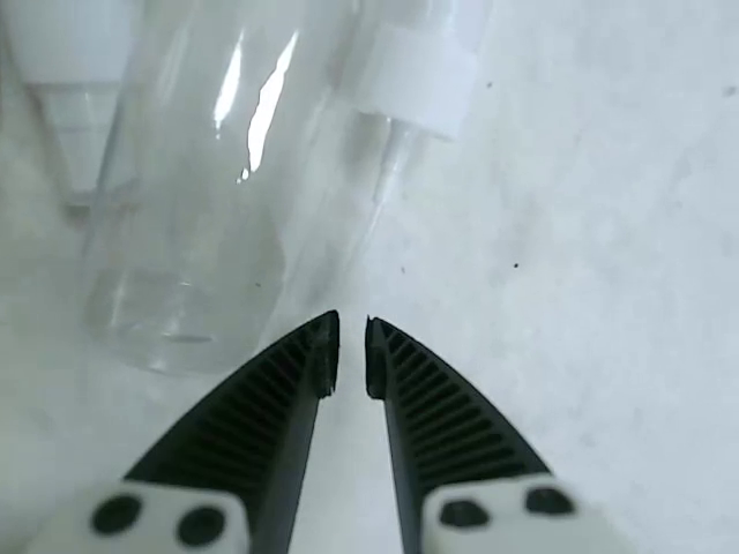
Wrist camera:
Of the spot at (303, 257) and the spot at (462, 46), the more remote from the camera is the spot at (303, 257).
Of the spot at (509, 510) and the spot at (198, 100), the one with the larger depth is the spot at (198, 100).
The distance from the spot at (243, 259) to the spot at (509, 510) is 9.9 centimeters.
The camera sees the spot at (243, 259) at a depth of 14.7 centimeters.
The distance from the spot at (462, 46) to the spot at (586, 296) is 7.7 centimeters.
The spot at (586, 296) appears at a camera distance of 15.1 centimeters.
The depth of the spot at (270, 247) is 14.7 centimeters.
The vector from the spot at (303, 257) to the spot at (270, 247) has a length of 0.9 centimeters.
